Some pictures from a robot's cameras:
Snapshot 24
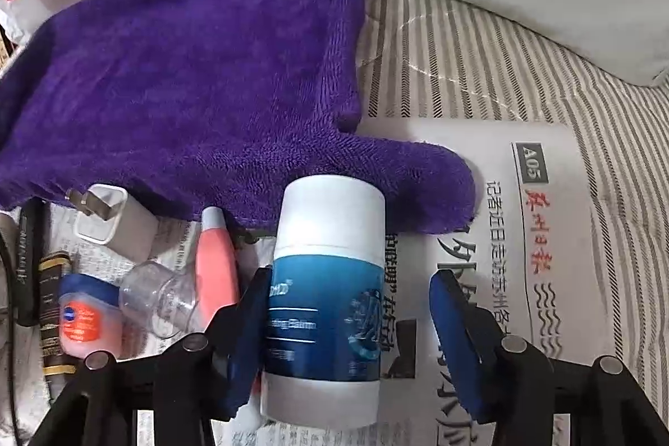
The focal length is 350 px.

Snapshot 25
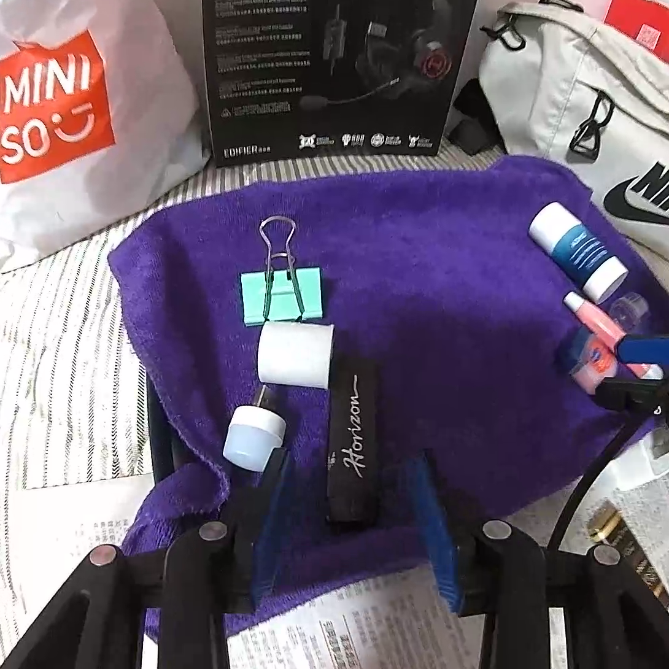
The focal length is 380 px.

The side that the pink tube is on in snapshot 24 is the left.
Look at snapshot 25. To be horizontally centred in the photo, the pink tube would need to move left.
